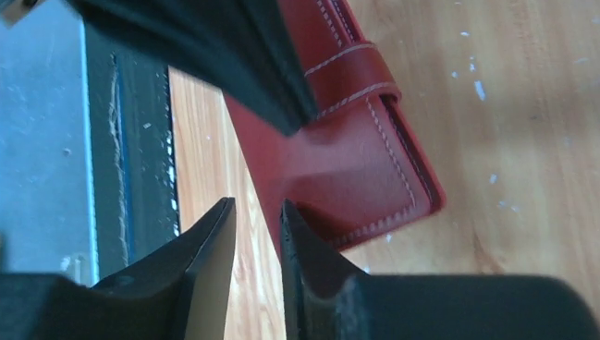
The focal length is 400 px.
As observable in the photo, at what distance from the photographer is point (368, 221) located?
12.9cm

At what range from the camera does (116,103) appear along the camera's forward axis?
33.7 centimetres

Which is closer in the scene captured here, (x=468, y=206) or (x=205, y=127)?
(x=468, y=206)

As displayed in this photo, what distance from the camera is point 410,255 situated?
0.193m

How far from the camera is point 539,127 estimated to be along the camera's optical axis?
0.163 metres

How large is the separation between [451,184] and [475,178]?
10 mm

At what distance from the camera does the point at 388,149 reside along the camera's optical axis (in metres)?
0.128

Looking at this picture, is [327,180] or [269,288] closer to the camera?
[327,180]

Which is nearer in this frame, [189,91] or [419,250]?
[419,250]

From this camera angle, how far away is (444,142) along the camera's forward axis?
7.24 inches

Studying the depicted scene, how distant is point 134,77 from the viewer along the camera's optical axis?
326 millimetres

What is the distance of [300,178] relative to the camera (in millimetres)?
141

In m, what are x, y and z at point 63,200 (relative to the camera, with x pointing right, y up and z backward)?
(-0.247, -0.032, -0.397)

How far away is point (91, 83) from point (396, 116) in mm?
333

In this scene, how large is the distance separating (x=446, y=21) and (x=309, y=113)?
0.097m

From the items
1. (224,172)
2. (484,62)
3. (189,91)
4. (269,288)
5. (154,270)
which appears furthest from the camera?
(189,91)

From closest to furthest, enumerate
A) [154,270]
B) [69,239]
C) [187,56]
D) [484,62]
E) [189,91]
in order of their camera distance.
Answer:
[154,270] → [187,56] → [484,62] → [189,91] → [69,239]

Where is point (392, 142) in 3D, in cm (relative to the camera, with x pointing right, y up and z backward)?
(2.9, 0.9, -12.8)

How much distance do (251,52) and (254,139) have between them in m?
0.050

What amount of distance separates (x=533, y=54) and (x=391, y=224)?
9.8cm

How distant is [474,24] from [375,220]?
0.106 m

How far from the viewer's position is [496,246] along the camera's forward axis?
0.172 m

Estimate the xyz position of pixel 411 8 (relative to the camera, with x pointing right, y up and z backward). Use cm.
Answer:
(5.3, 7.7, -19.1)
